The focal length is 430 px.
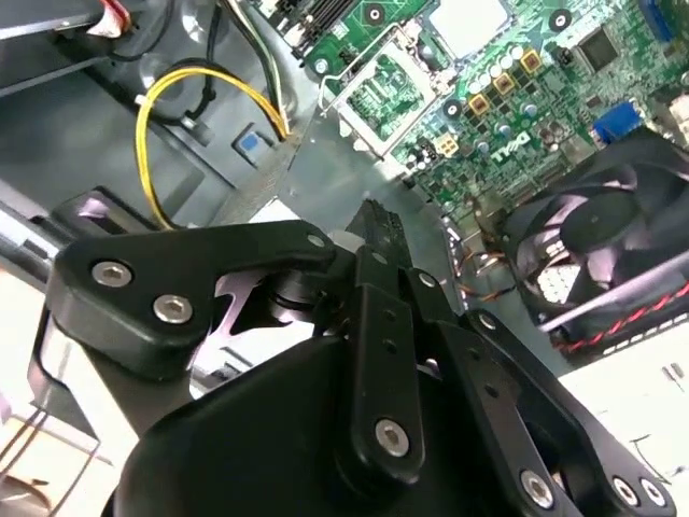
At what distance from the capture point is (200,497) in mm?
51

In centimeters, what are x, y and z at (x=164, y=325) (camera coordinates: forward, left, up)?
(7.0, 2.9, -1.1)

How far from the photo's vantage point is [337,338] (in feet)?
0.290

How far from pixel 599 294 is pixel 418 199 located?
0.510 ft

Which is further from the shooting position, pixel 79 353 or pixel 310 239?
pixel 310 239

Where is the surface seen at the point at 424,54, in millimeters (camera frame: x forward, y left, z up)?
(255, -49, 122)

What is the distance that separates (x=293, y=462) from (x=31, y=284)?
6.66 inches

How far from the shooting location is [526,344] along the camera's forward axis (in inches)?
8.71

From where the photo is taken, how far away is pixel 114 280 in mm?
73

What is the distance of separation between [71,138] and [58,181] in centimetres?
3.9

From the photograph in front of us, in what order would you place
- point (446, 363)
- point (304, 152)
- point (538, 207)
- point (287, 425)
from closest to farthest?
point (287, 425) → point (446, 363) → point (304, 152) → point (538, 207)

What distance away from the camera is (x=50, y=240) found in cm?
17.1

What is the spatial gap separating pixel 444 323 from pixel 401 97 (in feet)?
0.684

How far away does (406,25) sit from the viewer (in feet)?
0.811

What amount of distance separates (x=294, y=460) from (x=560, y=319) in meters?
0.157

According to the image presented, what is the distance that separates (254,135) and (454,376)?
258mm

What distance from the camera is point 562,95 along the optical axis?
264mm

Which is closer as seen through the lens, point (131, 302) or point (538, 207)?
point (131, 302)

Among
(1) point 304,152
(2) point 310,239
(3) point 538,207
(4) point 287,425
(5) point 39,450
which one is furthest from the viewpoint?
(5) point 39,450

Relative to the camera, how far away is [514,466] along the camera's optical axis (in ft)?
0.221

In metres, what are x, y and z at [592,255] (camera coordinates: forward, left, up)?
(0.198, -0.117, 0.000)

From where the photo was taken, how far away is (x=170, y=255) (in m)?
0.085

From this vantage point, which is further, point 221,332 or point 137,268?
point 221,332
